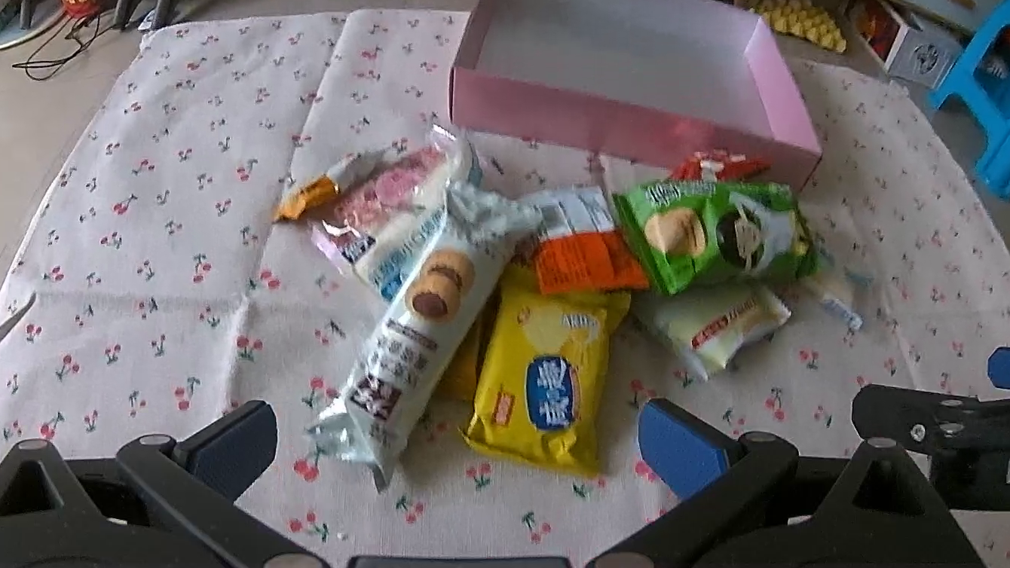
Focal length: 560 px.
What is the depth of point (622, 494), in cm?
22.5
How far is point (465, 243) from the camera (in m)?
0.244
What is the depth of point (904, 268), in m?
0.308
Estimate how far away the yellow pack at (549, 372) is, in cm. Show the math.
Actual span ≈ 7.7 cm
Edges: (529, 462), (567, 293)
Span in the image = √((567 − 529)² + (462 − 293)²) = 173 px
Distance from the camera = focal length × actual span / span in the image = 560 × 7.7 / 173 = 24.9 cm
